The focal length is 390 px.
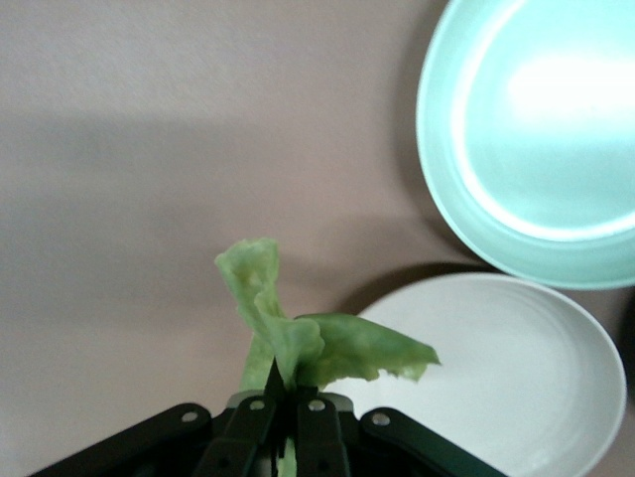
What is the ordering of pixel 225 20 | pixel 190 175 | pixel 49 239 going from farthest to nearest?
1. pixel 49 239
2. pixel 190 175
3. pixel 225 20

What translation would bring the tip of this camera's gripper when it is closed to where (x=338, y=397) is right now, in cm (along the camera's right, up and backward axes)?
(1.6, 1.0, 3.6)

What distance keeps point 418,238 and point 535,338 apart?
0.330 ft

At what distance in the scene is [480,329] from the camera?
25.2cm

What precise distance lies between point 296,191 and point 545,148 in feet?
0.48

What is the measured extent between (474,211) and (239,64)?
0.16m

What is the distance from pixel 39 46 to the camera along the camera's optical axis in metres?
0.23

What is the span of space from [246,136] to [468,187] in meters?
0.14

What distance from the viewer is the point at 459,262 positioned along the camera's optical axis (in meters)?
0.25

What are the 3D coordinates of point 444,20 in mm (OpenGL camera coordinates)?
(60, 106, -182)

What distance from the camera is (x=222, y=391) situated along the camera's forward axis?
0.30 meters

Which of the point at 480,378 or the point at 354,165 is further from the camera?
the point at 480,378

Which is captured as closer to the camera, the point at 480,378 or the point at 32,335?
the point at 480,378

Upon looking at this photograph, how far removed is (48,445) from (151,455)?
0.33 m

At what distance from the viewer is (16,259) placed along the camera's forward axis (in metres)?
0.28

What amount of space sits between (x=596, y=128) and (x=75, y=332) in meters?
0.38

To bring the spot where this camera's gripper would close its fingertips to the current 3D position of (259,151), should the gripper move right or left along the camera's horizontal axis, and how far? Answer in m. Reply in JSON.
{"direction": "left", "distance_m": 0.028}

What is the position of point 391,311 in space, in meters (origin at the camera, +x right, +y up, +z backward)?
(0.045, -0.044, -0.247)

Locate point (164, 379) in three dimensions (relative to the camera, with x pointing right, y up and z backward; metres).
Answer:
(-0.123, -0.107, -0.301)

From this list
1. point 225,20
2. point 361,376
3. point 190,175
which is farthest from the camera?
point 190,175

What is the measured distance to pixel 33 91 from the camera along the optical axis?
0.24 metres

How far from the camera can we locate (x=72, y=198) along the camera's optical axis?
259mm

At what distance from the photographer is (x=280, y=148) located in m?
0.24

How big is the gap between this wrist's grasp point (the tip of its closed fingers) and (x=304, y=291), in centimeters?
10.6

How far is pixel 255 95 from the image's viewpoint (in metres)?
0.23

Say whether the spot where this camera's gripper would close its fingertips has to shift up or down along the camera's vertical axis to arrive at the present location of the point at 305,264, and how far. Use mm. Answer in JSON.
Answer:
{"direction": "up", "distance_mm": 47}

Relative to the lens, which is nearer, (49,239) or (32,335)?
(49,239)
